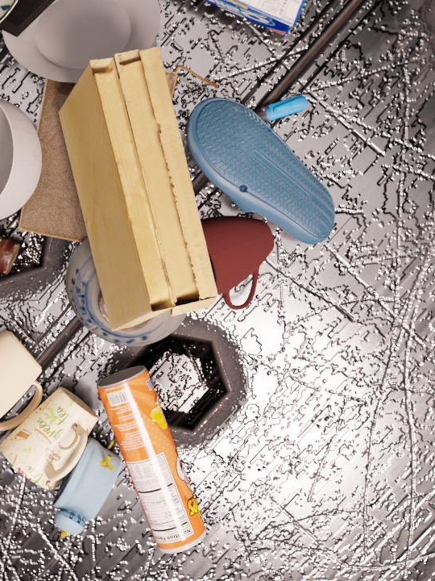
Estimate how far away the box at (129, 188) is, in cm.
74.1
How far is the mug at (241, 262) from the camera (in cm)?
83.8
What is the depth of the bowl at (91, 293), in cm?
83.4
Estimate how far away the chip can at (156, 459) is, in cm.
86.9
